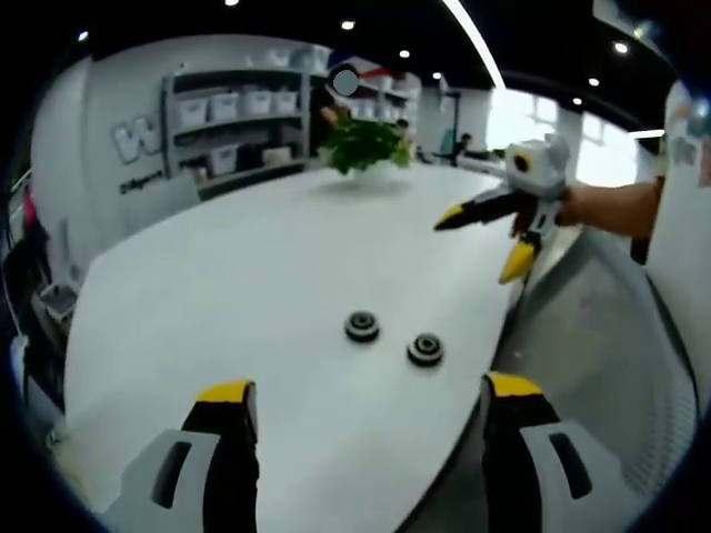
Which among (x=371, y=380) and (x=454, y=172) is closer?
(x=371, y=380)

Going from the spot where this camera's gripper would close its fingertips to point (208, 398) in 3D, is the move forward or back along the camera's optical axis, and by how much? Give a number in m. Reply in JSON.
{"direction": "back", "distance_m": 0.040}

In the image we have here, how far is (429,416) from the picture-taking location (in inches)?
7.92

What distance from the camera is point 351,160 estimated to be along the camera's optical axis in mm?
821

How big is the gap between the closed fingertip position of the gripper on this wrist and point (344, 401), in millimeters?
129

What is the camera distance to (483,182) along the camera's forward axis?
1234mm

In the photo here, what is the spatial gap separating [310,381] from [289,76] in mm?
2746

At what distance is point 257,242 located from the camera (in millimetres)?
513

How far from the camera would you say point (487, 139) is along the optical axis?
3.75 m

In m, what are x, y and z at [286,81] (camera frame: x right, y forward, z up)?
(-0.867, 1.891, 2.142)

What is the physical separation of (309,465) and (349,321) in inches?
7.03

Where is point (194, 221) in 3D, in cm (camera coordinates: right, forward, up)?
(-60.5, 67.7, 18.5)

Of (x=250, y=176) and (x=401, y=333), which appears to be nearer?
(x=401, y=333)

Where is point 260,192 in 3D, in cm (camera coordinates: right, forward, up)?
(-45.3, 92.7, 35.3)

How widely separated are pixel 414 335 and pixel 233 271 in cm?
35.3

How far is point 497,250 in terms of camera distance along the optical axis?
49.8 centimetres

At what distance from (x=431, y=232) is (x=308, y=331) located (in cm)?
39.9

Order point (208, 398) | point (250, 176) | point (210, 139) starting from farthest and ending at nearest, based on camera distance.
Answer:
1. point (250, 176)
2. point (210, 139)
3. point (208, 398)

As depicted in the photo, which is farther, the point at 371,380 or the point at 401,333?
the point at 401,333

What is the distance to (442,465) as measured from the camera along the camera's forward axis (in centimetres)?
15.6

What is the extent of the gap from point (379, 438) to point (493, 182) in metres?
1.60

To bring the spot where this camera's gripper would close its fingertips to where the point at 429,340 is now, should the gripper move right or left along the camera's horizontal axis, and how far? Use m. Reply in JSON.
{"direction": "right", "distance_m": 0.074}

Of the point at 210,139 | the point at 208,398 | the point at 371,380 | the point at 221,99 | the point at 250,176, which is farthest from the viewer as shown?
the point at 250,176

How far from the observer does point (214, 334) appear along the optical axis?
28.0 centimetres

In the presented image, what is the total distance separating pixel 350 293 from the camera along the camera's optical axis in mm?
366

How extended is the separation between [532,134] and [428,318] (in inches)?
200.50

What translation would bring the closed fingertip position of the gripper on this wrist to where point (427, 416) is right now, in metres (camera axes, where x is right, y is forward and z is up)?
(0.061, 0.086, -0.087)
